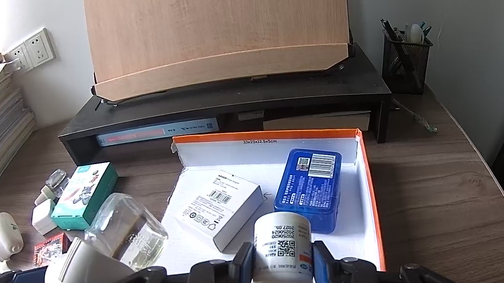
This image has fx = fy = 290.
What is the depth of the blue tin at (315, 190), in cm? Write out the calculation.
Physical span ≈ 5.9 cm
Edges: (278, 187), (339, 193)
Span in pixels = √((339 − 278)² + (193 − 187)²) = 61 px
Depth = focal length × physical span / span in pixels = 290 × 5.9 / 61 = 28.0 cm
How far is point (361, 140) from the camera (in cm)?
30.4
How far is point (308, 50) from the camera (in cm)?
34.2
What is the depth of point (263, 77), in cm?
36.9
